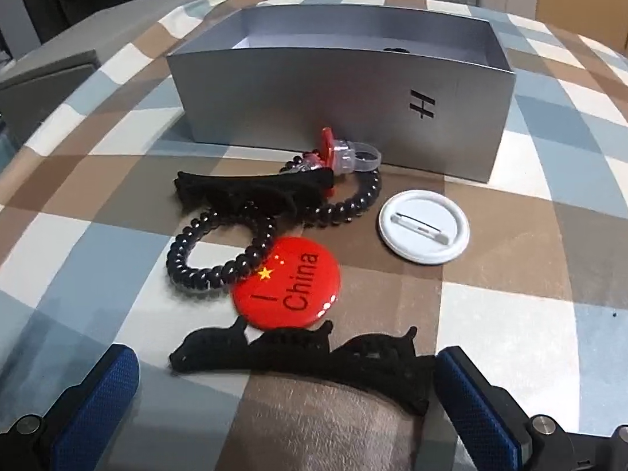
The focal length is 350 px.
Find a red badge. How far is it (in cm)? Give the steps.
Location: (293, 289)
Edge pixels: (255, 326), (326, 249)
Size in pixels = sqrt((326 - 255)^2 + (326 - 249)^2) = 105 px
Physical size: about 4.2 cm
Depth = focal length * physical size / size in pixels = 350 * 4.2 / 105 = 14.0 cm
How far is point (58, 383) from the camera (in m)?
0.12
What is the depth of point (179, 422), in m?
0.11
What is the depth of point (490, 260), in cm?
13.5
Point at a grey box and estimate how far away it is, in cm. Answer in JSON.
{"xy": [420, 85], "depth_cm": 13.9}
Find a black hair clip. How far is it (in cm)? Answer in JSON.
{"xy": [381, 364], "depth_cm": 11.1}
